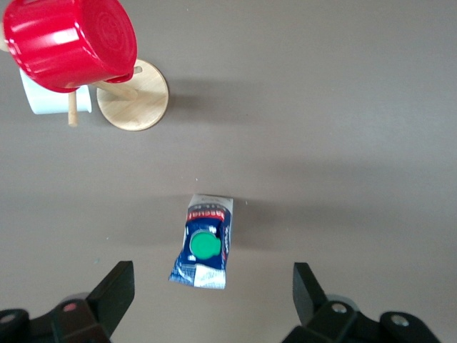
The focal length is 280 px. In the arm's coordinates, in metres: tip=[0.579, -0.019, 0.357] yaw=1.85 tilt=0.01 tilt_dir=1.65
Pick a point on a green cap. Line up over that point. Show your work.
Green cap: pixel (205, 246)
Going straight down, the gripper lands at: (221, 204)
Offset right in the image ≈ -0.019 m
Offset up in the image ≈ -0.038 m
Image right, in the arm's axes = (cos(yaw), sin(yaw)) = (cos(1.85), sin(1.85)) = (-0.276, 0.961)
Image up, in the arm's axes = (-sin(yaw), cos(yaw)) = (-0.961, -0.276)
Move = offset right × image right + offset up × image up = -0.019 × (-0.276, 0.961) + (-0.038) × (-0.961, -0.276) = (0.042, -0.008) m
New position = tip + move = (0.579, -0.019) + (0.042, -0.008) = (0.621, -0.027) m
Distance to move = √(0.042² + (-0.008)²) = 0.043 m
Lined up to begin with (within 0.02 m)? 0.043 ≥ 0.02, so no
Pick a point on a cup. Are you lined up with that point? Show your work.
Cup: pixel (45, 101)
Going straight down, the gripper lands at: (221, 204)
Offset right in the image ≈ -0.214 m
Offset up in the image ≈ 0.142 m
Image right, in the arm's axes = (cos(yaw), sin(yaw)) = (cos(1.85), sin(1.85)) = (-0.276, 0.961)
Image up, in the arm's axes = (-sin(yaw), cos(yaw)) = (-0.961, -0.276)
Move = offset right × image right + offset up × image up = -0.214 × (-0.276, 0.961) + 0.142 × (-0.961, -0.276) = (-0.077, -0.245) m
New position = tip + move = (0.579, -0.019) + (-0.077, -0.245) = (0.502, -0.264) m
Distance to move = √((-0.077)² + (-0.245)²) = 0.257 m
Lined up (within 0.02 m)? 0.257 ≥ 0.02, so no
